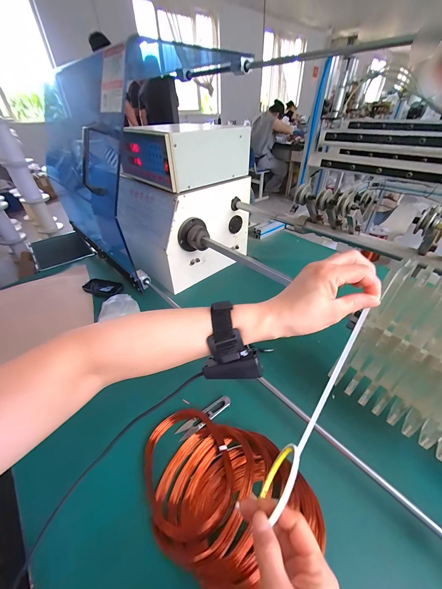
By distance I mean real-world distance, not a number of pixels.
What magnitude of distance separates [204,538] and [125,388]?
9.60 inches

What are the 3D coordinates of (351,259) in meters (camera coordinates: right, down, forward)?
(0.137, -0.037, 0.238)

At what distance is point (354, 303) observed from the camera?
0.769 ft

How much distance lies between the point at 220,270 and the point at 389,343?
520mm

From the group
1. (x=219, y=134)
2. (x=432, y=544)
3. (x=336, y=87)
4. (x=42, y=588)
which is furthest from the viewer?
(x=336, y=87)

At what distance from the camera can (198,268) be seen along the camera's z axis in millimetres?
663

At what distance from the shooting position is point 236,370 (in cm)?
27.3

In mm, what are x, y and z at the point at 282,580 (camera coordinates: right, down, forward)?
(45, 206, 164)

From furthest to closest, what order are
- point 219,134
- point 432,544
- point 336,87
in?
point 336,87 > point 219,134 > point 432,544

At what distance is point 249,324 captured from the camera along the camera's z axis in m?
0.236

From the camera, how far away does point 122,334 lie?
23.0cm

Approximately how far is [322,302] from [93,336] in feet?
0.745

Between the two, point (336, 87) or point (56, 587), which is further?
point (336, 87)

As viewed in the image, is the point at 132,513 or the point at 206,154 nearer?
the point at 132,513

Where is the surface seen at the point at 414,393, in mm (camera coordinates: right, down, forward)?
(244, 125, 287)

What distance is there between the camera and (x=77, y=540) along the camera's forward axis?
0.337 metres

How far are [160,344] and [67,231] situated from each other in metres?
2.557

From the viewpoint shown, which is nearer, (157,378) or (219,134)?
(157,378)

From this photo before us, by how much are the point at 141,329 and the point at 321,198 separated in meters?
0.383

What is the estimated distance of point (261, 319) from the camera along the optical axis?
235mm

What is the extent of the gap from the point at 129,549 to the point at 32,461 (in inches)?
7.79

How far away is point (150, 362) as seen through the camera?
23.9 centimetres

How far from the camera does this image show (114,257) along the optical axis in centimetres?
77.8
